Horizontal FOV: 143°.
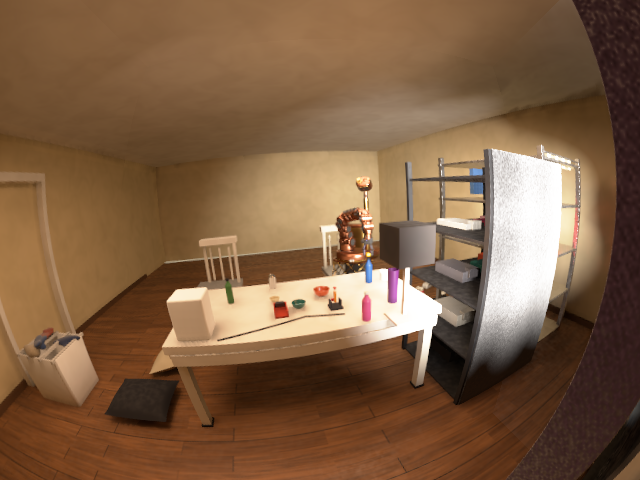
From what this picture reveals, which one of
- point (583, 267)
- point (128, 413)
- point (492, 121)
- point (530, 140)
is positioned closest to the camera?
point (128, 413)

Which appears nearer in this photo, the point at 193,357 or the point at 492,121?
the point at 193,357

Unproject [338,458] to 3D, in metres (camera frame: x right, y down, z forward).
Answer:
(0.114, 1.341, 1.165)

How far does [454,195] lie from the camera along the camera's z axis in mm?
4255

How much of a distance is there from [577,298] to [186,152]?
722.0 cm

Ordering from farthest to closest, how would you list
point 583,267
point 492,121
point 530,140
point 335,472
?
point 492,121
point 530,140
point 583,267
point 335,472

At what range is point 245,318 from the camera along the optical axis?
1.59 meters

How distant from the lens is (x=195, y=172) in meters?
6.17

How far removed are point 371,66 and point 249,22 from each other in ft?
3.90

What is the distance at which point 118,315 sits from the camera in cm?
302.3

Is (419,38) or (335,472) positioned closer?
(335,472)

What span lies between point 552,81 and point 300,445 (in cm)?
379.8

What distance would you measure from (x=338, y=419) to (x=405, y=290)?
104.6cm

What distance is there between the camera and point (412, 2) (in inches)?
37.70

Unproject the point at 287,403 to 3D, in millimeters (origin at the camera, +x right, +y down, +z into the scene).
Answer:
(-251, 1263, 1689)

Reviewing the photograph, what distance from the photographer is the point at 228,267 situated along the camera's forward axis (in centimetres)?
558.7

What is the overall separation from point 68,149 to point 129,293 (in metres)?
2.90

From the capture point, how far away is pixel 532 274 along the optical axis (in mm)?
1367

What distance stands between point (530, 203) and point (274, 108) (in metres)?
2.97

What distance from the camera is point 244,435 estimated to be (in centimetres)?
134.7

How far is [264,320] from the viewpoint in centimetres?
156.6

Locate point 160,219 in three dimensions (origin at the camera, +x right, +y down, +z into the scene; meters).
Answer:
(-4.427, -0.569, 6.139)

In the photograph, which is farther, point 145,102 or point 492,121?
point 492,121
